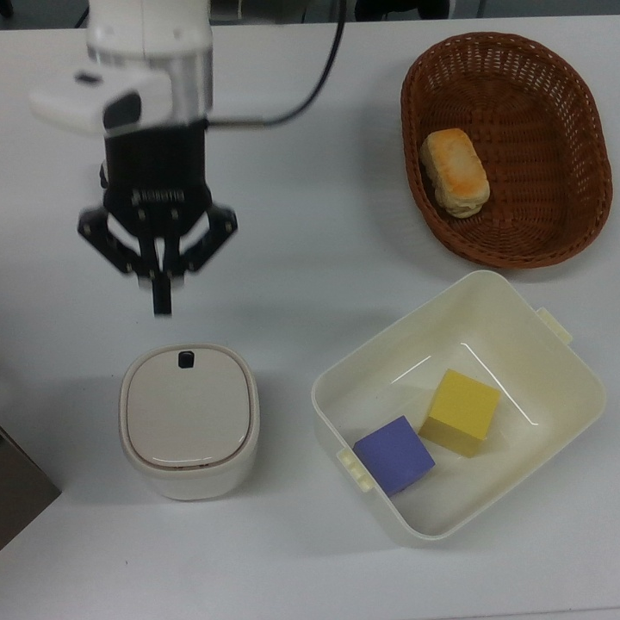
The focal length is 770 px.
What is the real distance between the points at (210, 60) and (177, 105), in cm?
4.3
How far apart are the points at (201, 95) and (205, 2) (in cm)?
6.1
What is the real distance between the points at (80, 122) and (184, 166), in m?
0.093
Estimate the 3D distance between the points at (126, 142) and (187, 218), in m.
0.083
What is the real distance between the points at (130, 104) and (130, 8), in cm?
6.1
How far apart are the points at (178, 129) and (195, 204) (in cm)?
6.7
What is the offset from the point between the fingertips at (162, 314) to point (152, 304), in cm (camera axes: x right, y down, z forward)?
-0.6, -0.9, -1.4
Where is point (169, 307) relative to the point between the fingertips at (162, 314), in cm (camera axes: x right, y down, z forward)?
0.8, -0.6, -1.5
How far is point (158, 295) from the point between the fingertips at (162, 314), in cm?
2.7
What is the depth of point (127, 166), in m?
0.559
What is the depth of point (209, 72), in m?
0.546
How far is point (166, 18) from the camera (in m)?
0.504
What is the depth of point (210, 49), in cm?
54.1
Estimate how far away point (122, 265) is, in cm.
62.1
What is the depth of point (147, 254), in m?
0.614
